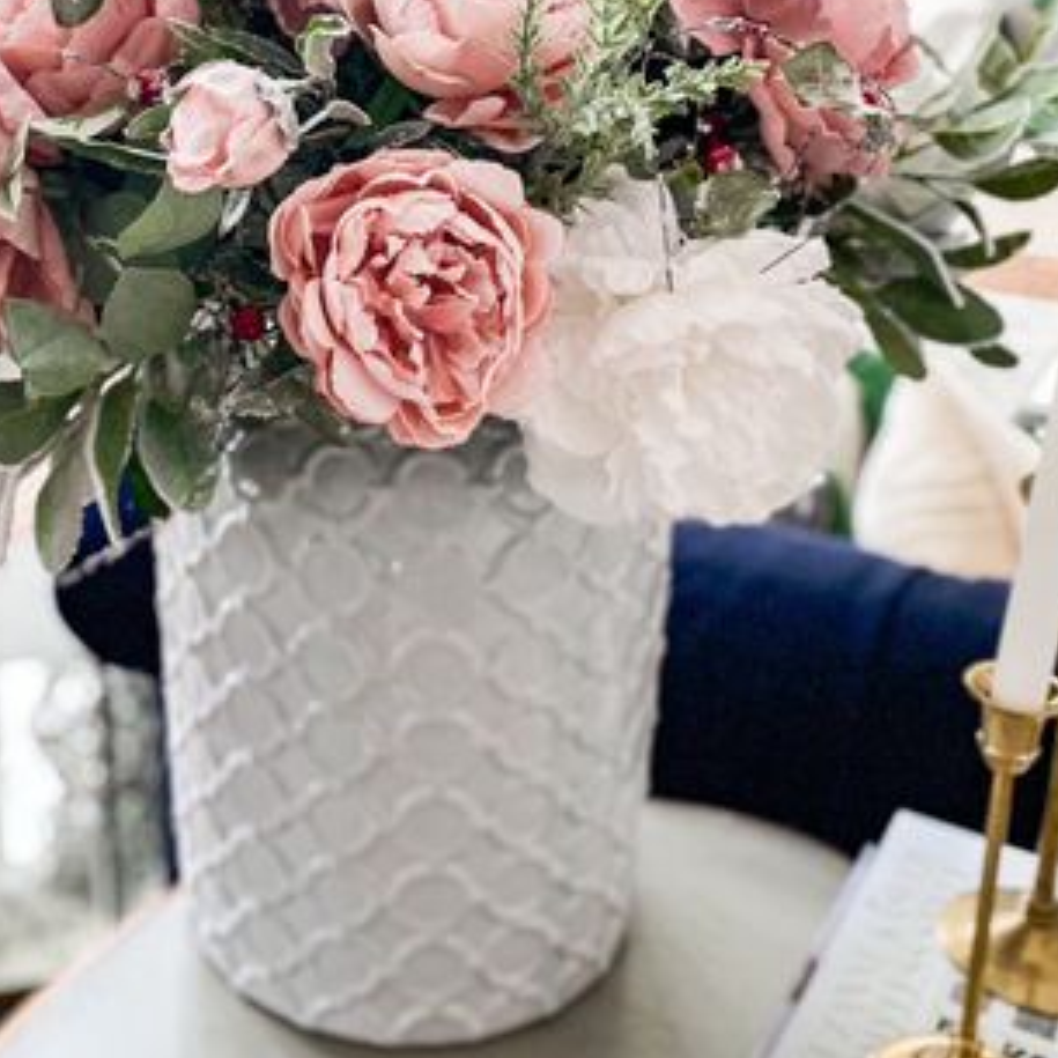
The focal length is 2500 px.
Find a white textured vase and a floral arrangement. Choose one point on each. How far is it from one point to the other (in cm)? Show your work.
White textured vase: pixel (404, 733), depth ≈ 105.5 cm
Floral arrangement: pixel (345, 102), depth ≈ 90.0 cm
Offset in the image plane ≈ 25.8 cm
Depth offset = 105.5 - 90.0 = 15.5 cm
Total distance = sqrt(offset in the image plane^2 + depth offset^2) = sqrt(25.8^2 + 15.5^2) = 30.1 cm
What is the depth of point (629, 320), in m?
0.904
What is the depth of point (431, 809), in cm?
106.8
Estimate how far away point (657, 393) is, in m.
0.915
